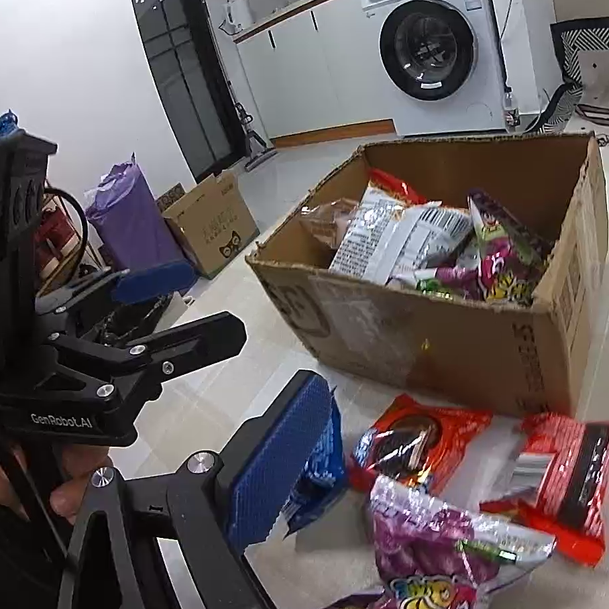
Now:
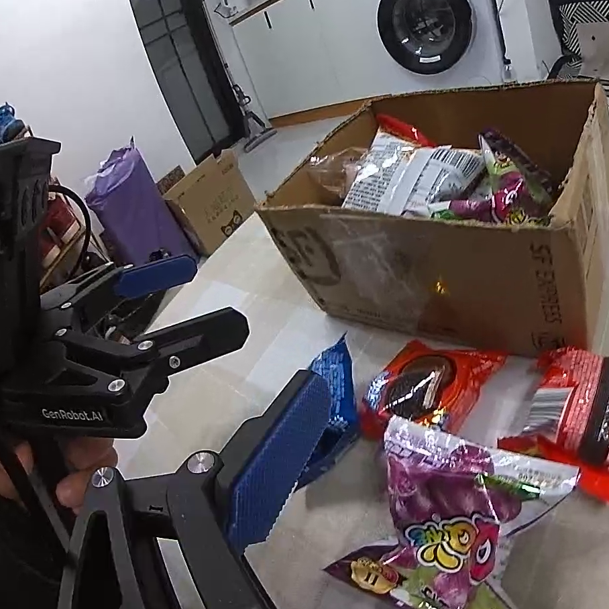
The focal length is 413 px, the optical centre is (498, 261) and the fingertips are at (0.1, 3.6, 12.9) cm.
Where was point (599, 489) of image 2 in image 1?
[577, 552]
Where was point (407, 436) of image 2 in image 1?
[392, 496]
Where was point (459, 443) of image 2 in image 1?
[441, 506]
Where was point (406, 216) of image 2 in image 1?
[392, 287]
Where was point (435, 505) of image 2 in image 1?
[418, 564]
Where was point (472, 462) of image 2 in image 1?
[453, 525]
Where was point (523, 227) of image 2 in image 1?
[506, 307]
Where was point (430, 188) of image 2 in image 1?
[418, 251]
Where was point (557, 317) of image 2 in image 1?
[540, 387]
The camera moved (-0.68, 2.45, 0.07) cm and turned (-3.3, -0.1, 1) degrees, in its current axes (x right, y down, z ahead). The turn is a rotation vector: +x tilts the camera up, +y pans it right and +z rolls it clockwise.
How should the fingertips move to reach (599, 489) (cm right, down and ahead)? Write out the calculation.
Match in image 1: (577, 552)
Lens distortion: too large to triangulate
Estimated depth ≈ 17.4 cm
Right of the camera ≈ 4.9 cm
Down from the camera ≈ 11.1 cm
From the fingertips = (right, down, depth) − fingertips = (4.9, 11.1, 17.4) − (0.1, 3.6, 12.9) = (4.8, 7.5, 4.5) cm
Between the fingers? no
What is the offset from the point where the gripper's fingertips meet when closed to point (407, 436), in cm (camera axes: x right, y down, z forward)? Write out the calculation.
Match in image 1: (392, 496)
Lens distortion: too large to triangulate
Estimated depth ≈ 18.5 cm
Right of the camera ≈ -4.4 cm
Down from the camera ≈ 8.5 cm
From the fingertips = (right, down, depth) − fingertips = (-4.4, 8.5, 18.5) − (0.1, 3.6, 12.9) = (-4.5, 4.9, 5.6) cm
Between the fingers? no
